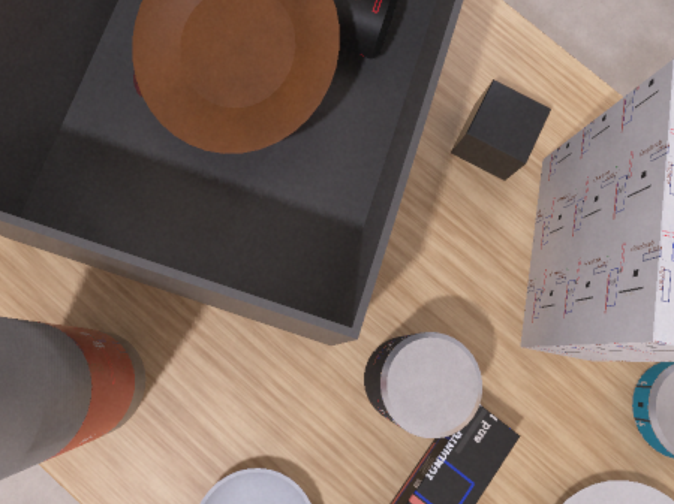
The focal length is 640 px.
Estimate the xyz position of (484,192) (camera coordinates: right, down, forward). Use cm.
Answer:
(13.9, -5.7, 60.2)

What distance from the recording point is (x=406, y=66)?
0.613 meters

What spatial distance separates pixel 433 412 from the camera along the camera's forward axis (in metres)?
0.457

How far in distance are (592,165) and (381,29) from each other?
0.213m

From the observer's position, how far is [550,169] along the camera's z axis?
0.585 m

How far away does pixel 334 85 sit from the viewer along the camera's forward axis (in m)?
0.604

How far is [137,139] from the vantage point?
58.1 cm

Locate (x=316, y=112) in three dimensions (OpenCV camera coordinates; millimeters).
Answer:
(-19, -132, 599)

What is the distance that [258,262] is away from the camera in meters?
0.572

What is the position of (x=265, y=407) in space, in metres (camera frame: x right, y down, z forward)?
(-0.061, 0.133, 0.556)

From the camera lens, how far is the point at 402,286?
1.908 feet

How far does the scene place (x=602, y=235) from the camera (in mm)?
456

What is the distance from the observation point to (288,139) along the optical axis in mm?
592
